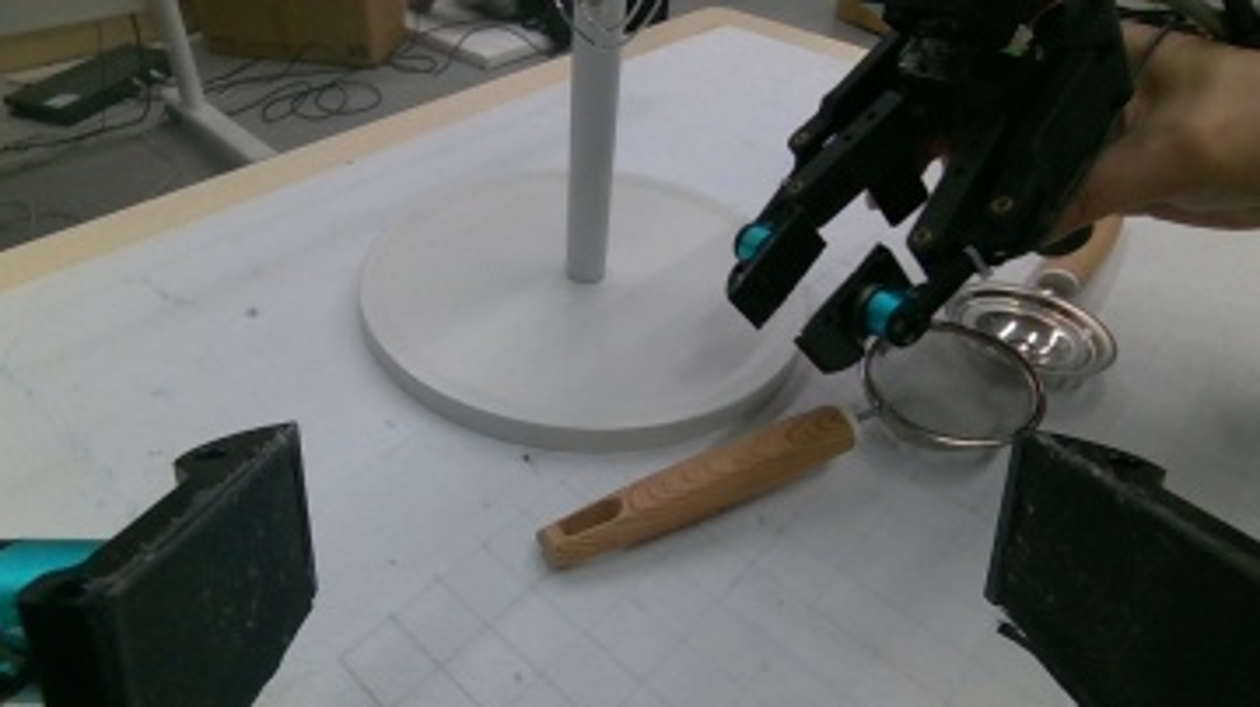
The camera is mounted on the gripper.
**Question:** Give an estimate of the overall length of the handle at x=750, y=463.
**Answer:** 12.1 centimetres

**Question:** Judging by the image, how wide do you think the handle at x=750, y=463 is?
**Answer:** 2.1 centimetres

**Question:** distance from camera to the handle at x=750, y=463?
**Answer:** 26.4 centimetres

